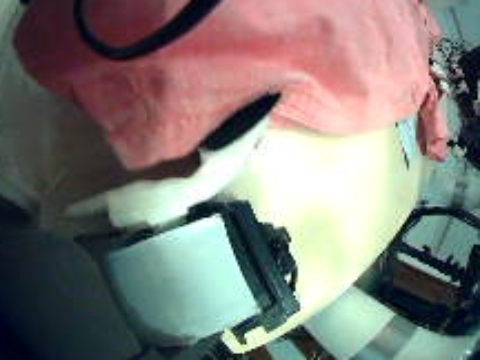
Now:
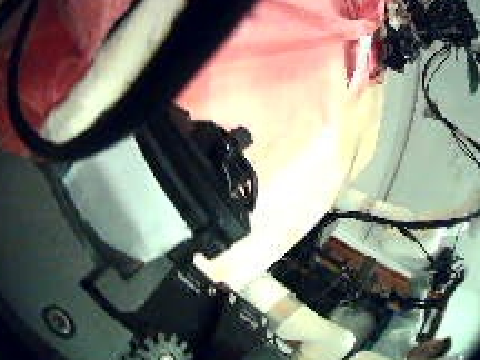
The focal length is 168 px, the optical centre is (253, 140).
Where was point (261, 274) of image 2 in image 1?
[349, 290]
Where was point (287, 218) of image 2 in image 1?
[401, 167]
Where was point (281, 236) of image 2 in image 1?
[390, 208]
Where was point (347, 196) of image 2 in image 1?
[436, 179]
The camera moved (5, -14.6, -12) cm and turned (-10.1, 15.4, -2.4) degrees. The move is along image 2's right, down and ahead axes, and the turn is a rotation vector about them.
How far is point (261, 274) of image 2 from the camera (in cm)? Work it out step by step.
In image 1: (349, 290)
Lens distortion: too large to triangulate
Depth ≈ 32.3 cm
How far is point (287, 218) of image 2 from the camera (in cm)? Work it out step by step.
In image 1: (401, 167)
Lens distortion: too large to triangulate
Depth ≈ 30.5 cm
